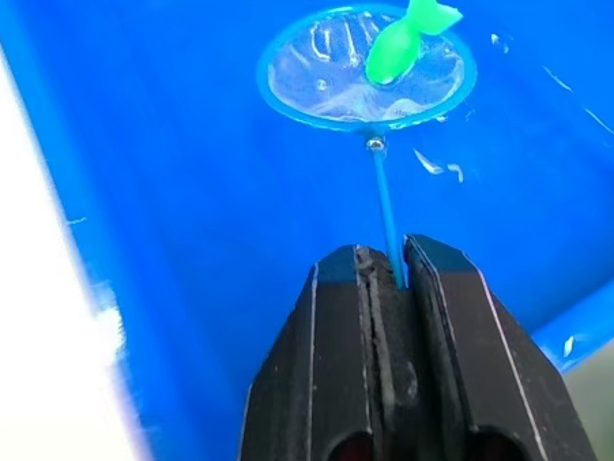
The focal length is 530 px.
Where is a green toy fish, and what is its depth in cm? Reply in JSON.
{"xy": [395, 49], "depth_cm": 18.3}
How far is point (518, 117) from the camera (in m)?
0.22
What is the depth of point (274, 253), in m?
0.19
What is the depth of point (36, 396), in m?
0.18
